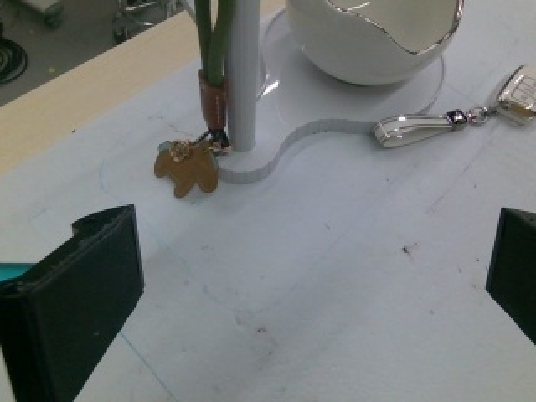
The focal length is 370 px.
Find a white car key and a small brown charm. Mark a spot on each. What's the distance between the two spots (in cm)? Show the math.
White car key: at (528, 91), depth ≈ 32.0 cm
Small brown charm: at (185, 163), depth ≈ 25.9 cm
Gap in the image plane ≈ 29.7 cm
Depth gap = 32.0 − 25.9 = 6.1 cm
Straight-line distance = √(gap in the image plane² + depth gap²) = √(29.7² + 6.1²) = 30.3 cm
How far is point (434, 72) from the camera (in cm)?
32.9
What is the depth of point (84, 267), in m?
0.067
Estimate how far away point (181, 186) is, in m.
0.264
